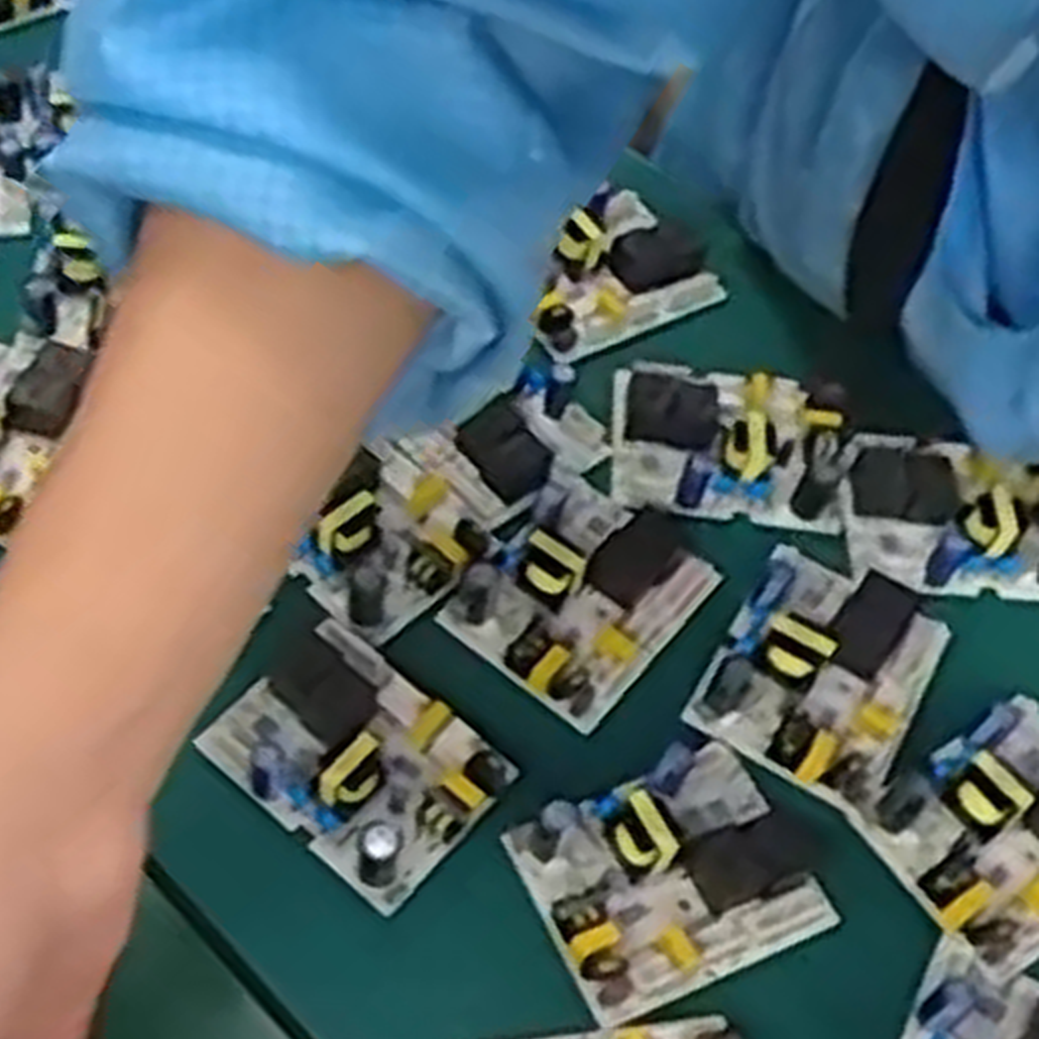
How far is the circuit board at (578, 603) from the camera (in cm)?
48.3
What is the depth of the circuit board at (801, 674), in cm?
46.8
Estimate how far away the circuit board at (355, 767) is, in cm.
44.6
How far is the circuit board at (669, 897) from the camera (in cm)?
42.8
